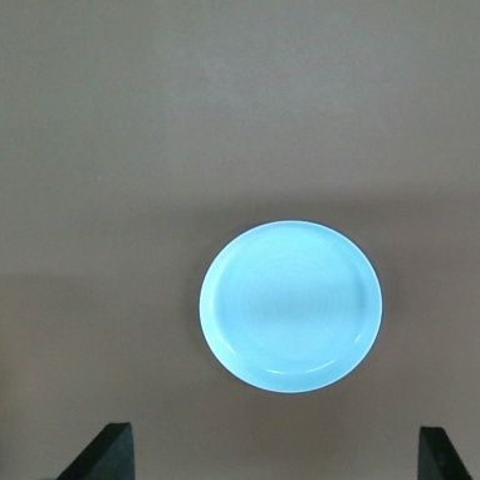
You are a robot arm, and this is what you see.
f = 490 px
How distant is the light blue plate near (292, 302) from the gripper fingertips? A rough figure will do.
roughly 14 in
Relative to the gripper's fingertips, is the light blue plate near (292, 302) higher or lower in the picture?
higher
